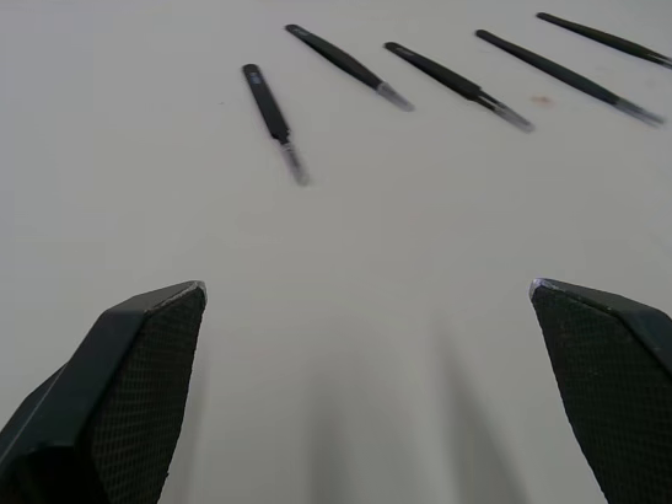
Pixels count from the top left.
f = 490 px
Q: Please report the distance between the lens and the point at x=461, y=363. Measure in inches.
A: I'd estimate 5 in.
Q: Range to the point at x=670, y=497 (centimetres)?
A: Depth: 6 cm.
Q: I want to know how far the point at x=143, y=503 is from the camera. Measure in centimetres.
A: Estimated at 7 cm.
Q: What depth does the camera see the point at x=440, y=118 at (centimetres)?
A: 21 cm.
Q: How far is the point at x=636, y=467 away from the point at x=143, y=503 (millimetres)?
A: That's roughly 72 mm.
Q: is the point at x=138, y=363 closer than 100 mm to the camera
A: yes
